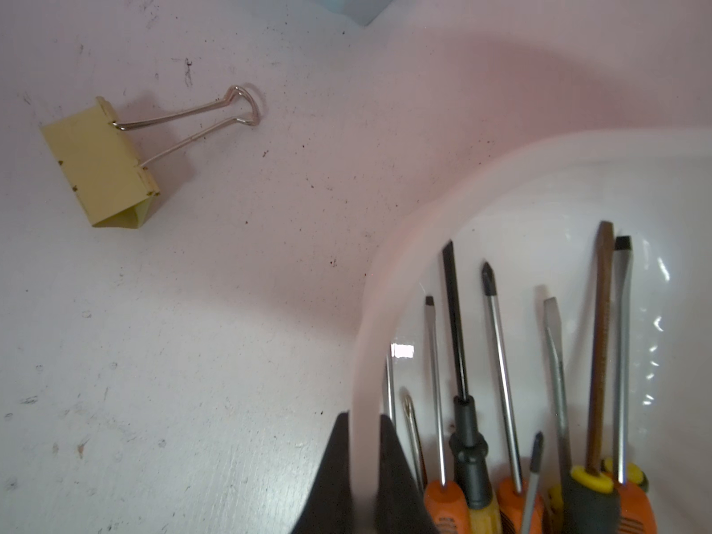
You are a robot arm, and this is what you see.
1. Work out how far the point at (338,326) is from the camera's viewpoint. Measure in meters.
approximately 0.170 m
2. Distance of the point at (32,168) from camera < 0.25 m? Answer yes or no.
yes
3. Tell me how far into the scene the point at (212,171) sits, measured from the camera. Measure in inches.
approximately 6.7 in
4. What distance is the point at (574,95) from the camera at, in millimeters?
approximately 188 mm
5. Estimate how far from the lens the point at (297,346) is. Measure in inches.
approximately 6.6 in
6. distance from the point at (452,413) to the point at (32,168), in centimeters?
approximately 25.1 cm
